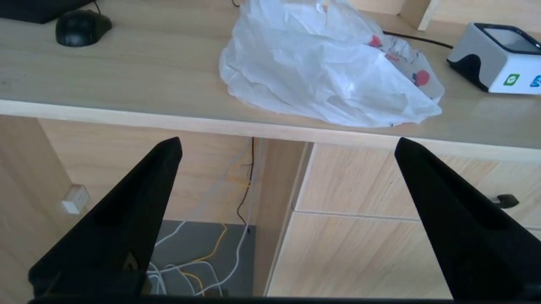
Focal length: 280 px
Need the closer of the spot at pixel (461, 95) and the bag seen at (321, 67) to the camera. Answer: the bag seen at (321, 67)
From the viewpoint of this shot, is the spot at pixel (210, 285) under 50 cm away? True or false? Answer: false
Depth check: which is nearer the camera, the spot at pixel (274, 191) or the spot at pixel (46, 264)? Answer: the spot at pixel (46, 264)
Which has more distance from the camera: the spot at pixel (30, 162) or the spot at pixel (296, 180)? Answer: the spot at pixel (30, 162)
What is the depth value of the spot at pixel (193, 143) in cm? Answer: approx. 92.0 cm
